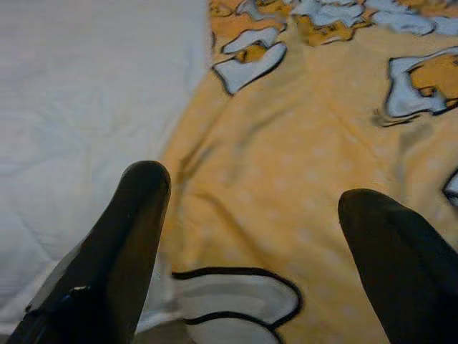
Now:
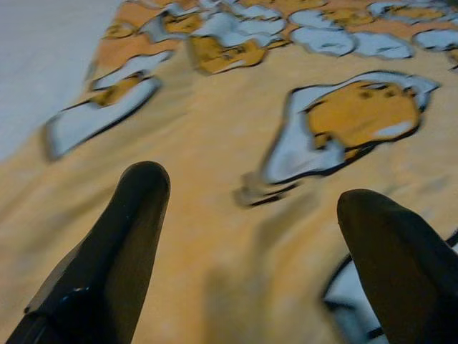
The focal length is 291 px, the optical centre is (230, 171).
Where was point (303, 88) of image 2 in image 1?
[397, 58]
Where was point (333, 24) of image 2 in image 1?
[408, 9]
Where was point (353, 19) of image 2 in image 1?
[426, 5]
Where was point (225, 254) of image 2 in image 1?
[378, 153]
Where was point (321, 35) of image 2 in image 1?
[400, 18]
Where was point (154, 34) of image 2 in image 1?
[252, 14]
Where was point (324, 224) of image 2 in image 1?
[441, 143]
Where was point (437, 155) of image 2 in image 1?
out of view
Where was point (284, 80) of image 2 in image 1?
[379, 51]
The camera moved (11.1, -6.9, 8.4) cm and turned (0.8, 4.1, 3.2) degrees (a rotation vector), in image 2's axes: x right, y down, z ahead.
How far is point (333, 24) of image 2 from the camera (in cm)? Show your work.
In image 1: (408, 9)
Lens distortion: small
Without the rotation = (408, 9) rotated by (-0.8, -4.1, -3.2) degrees = (371, 12)
Disparity in x = 371 - 333 = 38 px
Pixels from centre = 371 - 230 = 141 px
Depth = (focal length × move right - pixels from centre × move ahead) / disparity = (291 × 11.1 - 141 × 8.4) / 38 = (3230.1 - 1184.4) / 38 = 2045.7 / 38 = 53.8 cm
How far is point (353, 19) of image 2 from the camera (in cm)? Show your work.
In image 1: (426, 5)
Lens distortion: small
Without the rotation = (426, 5) rotated by (-0.8, -4.1, -3.2) degrees = (387, 8)
Disparity in x = 387 - 353 = 34 px
Pixels from centre = 387 - 230 = 157 px
Depth = (focal length × move right - pixels from centre × move ahead) / disparity = (291 × 11.1 - 157 × 8.4) / 34 = (3230.1 - 1318.8) / 34 = 1911.3 / 34 = 56.2 cm
